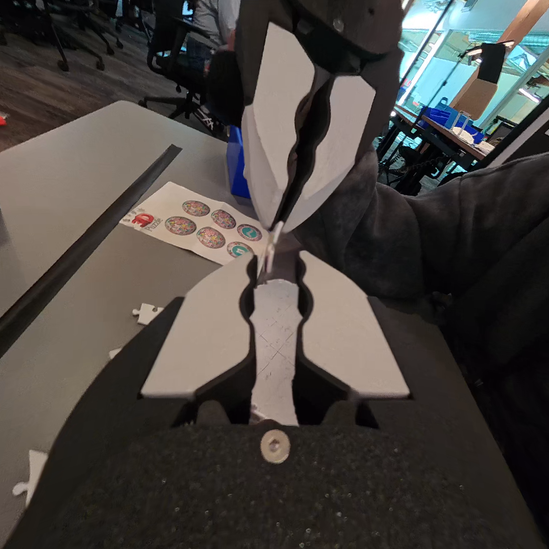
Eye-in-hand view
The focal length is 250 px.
Which is further into the scene, the surface at x=298, y=22 or the surface at x=54, y=319?
Answer:
The surface at x=54, y=319.
Straight-line distance, the surface at x=529, y=385 to the surface at x=54, y=319, in centimeters? Roughly is fine.
Answer:
Approximately 57 centimetres.
For this image, determine the depth of the surface at x=289, y=191. Use centimeters. Roughly is fine.
Answer:
Approximately 13 centimetres.
is the surface at x=48, y=274 nearer to camera compared to the surface at x=516, y=61
True or false?
Answer:
True.
How far is the surface at x=529, y=385 from where the picture was taken, in centimeters? Roughly is fine.
Answer:
Approximately 33 centimetres.
what's the real distance the surface at x=298, y=22 to the surface at x=137, y=275
Use centimeters. Roughly is fine.
Answer:
Approximately 28 centimetres.
